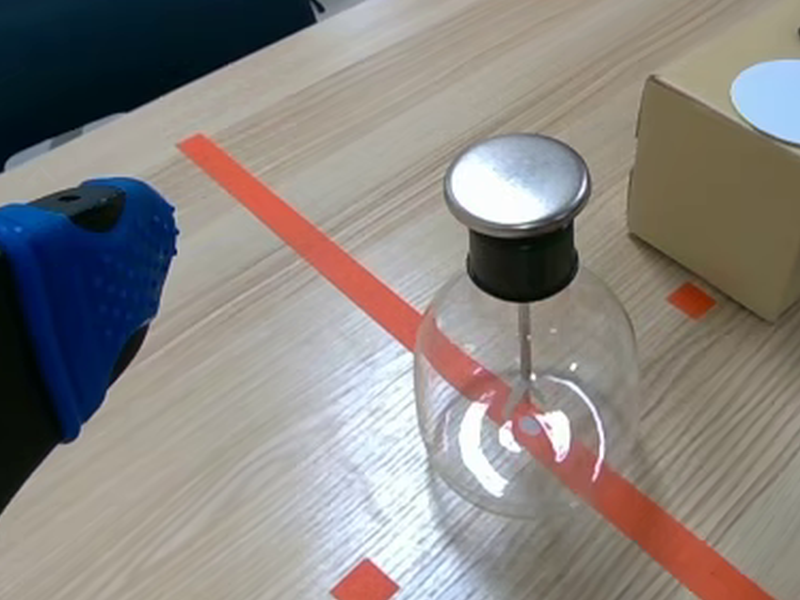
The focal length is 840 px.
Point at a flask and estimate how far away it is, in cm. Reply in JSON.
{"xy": [521, 385], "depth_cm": 31.2}
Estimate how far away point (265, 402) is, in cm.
40.2
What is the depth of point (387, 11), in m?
0.686
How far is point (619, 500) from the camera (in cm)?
35.3
